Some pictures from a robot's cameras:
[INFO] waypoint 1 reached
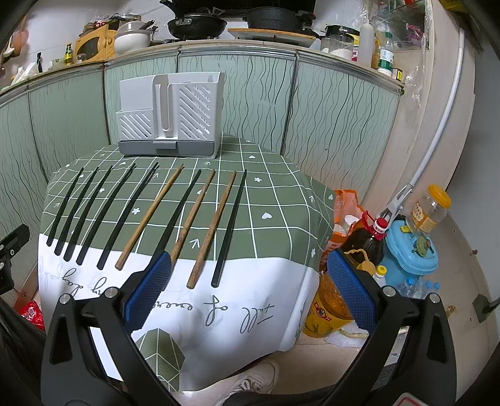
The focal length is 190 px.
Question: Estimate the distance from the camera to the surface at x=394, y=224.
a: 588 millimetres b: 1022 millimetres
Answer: a: 588 millimetres

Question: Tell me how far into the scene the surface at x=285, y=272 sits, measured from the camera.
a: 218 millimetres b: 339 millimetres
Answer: a: 218 millimetres

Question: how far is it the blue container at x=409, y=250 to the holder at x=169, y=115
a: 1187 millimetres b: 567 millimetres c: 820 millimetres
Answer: c: 820 millimetres

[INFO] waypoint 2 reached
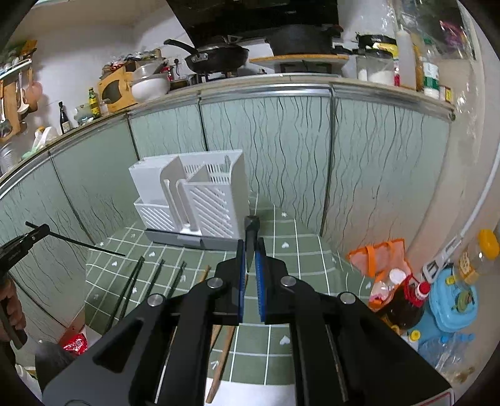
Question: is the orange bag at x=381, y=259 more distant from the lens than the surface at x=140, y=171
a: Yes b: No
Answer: a: Yes

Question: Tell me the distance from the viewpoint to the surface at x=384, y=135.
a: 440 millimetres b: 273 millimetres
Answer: a: 440 millimetres

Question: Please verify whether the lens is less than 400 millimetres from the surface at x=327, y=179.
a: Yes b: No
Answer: b: No

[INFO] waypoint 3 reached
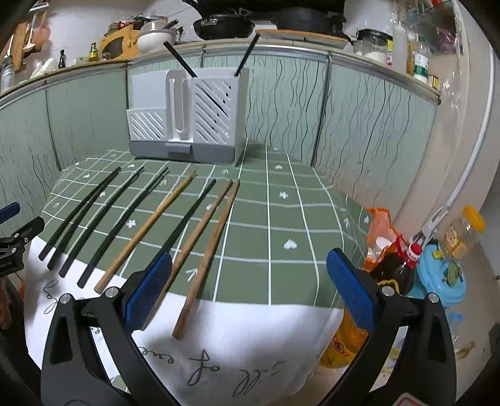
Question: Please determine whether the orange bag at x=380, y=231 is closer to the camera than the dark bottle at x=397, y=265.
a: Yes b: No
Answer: b: No

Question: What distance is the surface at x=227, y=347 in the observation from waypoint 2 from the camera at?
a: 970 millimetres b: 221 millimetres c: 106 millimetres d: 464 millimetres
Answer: b: 221 millimetres

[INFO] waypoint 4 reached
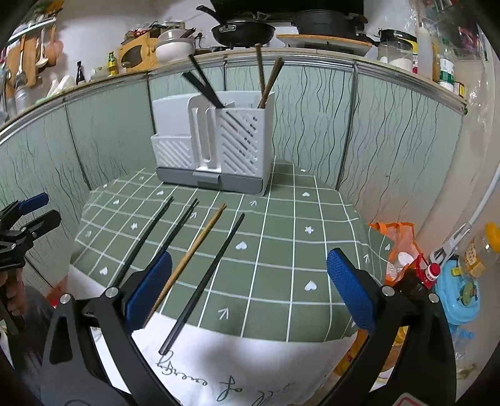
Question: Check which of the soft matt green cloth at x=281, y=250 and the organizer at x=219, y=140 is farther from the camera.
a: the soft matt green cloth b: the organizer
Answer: b: the organizer

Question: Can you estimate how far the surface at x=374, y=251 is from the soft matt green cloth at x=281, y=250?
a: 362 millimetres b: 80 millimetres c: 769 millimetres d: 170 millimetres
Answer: d: 170 millimetres

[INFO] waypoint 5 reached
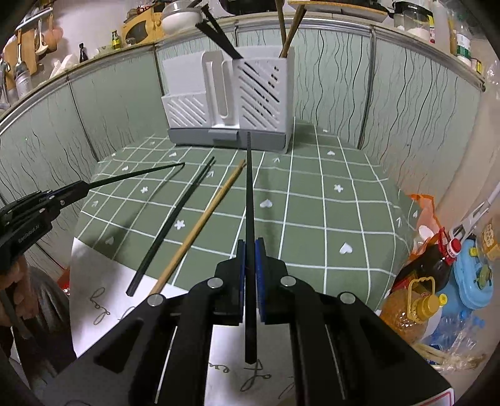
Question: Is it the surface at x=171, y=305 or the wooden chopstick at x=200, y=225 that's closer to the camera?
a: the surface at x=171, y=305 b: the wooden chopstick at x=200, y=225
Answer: a: the surface at x=171, y=305

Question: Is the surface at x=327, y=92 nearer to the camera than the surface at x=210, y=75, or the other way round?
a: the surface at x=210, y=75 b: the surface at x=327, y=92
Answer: a: the surface at x=210, y=75

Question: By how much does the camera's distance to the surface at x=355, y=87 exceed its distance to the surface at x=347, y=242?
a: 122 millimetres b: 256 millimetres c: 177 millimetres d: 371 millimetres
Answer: b: 256 millimetres

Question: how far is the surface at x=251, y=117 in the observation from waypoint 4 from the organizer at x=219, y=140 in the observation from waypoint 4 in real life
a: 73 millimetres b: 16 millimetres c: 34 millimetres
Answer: a: 73 millimetres

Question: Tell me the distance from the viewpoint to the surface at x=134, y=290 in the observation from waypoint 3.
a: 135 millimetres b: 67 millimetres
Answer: b: 67 millimetres

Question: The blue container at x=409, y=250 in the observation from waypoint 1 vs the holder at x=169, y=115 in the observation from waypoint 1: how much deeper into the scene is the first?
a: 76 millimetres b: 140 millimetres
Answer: b: 140 millimetres

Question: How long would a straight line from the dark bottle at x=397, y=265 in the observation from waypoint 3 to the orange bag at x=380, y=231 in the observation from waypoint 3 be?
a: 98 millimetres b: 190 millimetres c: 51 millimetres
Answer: b: 190 millimetres

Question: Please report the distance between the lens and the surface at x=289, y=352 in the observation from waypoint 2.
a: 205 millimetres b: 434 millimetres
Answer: a: 205 millimetres

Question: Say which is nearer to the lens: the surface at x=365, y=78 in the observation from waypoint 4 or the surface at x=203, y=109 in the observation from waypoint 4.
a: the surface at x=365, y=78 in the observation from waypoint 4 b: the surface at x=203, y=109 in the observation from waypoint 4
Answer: b: the surface at x=203, y=109 in the observation from waypoint 4

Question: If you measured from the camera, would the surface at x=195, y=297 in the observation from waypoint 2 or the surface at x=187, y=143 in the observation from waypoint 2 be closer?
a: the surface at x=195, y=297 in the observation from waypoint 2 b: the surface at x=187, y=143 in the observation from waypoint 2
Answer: a: the surface at x=195, y=297 in the observation from waypoint 2

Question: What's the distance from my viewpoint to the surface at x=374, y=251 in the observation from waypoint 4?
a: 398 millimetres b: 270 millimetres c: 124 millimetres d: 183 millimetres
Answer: b: 270 millimetres

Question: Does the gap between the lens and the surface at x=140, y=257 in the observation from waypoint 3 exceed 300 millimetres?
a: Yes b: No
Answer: b: No

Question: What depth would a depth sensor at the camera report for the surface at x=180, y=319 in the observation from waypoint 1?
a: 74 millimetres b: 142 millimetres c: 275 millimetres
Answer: b: 142 millimetres

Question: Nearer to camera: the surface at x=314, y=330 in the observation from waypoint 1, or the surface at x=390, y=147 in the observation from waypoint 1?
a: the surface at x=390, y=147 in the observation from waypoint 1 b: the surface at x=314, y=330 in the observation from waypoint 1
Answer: b: the surface at x=314, y=330 in the observation from waypoint 1

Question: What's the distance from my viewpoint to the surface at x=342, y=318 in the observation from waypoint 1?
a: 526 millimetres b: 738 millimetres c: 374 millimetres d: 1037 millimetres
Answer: c: 374 millimetres

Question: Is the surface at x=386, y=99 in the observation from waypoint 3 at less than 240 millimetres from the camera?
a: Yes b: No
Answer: b: No

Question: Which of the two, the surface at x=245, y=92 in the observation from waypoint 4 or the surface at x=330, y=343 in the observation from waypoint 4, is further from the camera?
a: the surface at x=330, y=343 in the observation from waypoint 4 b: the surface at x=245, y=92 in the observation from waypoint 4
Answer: b: the surface at x=245, y=92 in the observation from waypoint 4

